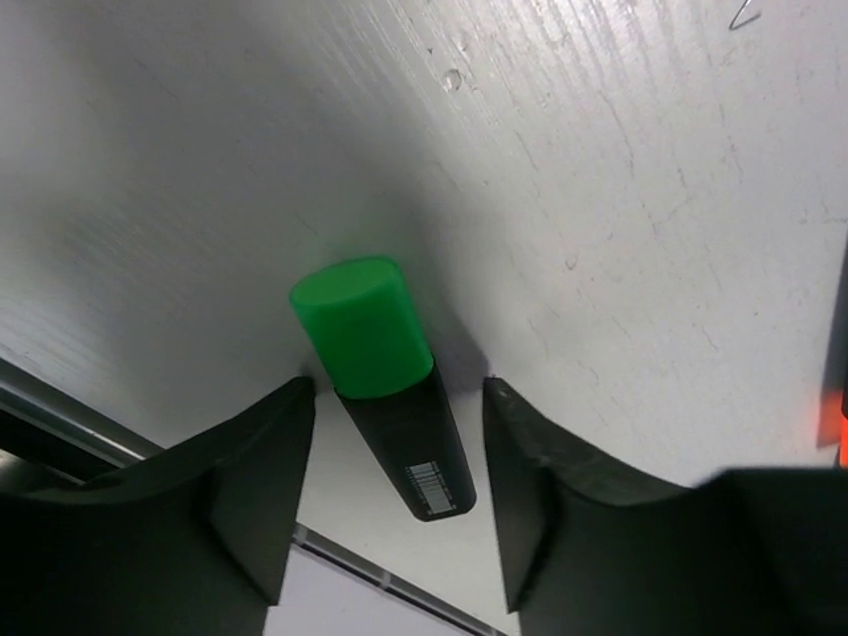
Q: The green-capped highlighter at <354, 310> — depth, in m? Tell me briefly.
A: In camera coordinates, the green-capped highlighter at <354, 310> has a depth of 0.115 meters.
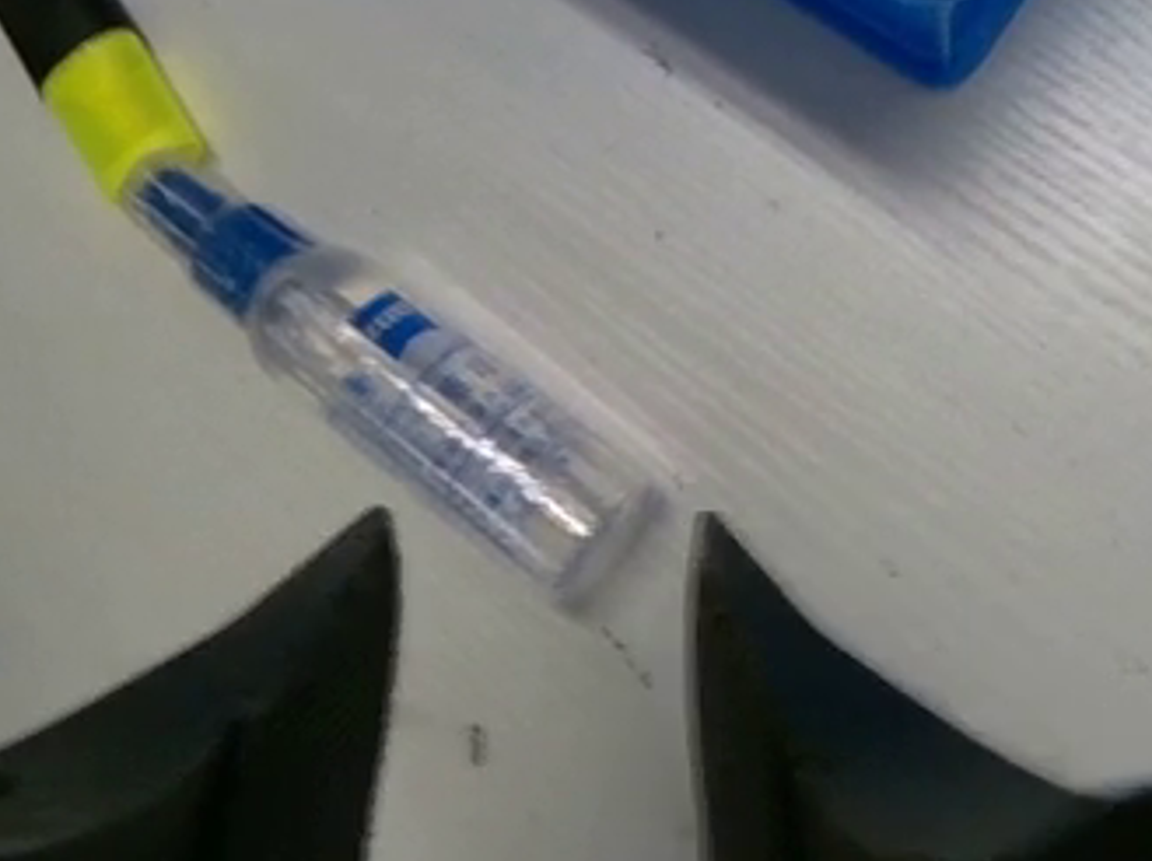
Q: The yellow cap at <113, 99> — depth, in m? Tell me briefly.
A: In camera coordinates, the yellow cap at <113, 99> has a depth of 0.304 meters.
